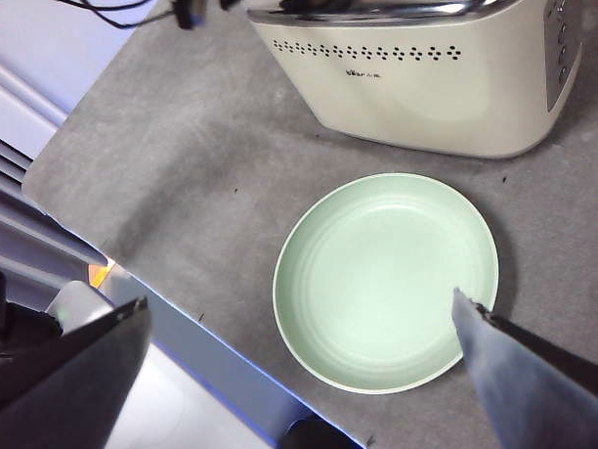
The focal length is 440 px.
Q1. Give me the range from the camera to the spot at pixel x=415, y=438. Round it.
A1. It's roughly 34 centimeters from the lens.

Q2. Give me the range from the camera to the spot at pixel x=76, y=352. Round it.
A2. It's roughly 9 centimeters from the lens.

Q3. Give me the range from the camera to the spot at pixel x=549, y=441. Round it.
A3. It's roughly 9 centimeters from the lens.

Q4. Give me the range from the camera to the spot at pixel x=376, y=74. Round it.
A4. It's roughly 35 centimeters from the lens.

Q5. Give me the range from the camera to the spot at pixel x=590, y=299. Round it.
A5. It's roughly 32 centimeters from the lens.

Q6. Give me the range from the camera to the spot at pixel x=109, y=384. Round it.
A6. It's roughly 11 centimeters from the lens.

